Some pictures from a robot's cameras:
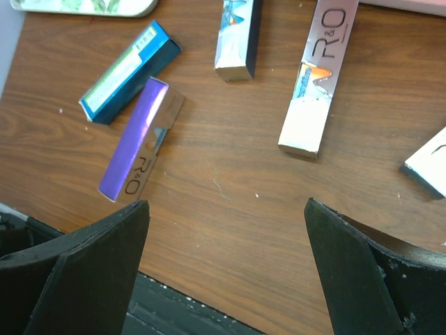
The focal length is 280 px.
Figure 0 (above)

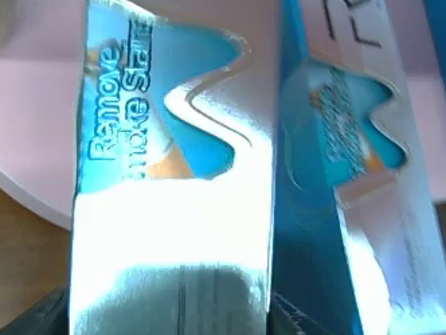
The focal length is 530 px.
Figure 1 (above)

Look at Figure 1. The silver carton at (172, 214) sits 11.7 cm from the camera.
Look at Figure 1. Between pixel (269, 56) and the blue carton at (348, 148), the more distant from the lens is the blue carton at (348, 148).
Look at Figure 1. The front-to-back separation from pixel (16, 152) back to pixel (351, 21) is 4.1 cm.
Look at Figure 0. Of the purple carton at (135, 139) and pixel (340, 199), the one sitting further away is the purple carton at (135, 139).
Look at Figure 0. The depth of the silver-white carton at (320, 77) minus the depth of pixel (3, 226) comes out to -21.5 cm.
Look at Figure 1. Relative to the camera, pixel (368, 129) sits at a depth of 20.3 cm.
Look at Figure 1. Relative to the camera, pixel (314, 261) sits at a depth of 19.2 cm.
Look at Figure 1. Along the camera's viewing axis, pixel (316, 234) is 19.2 cm out.
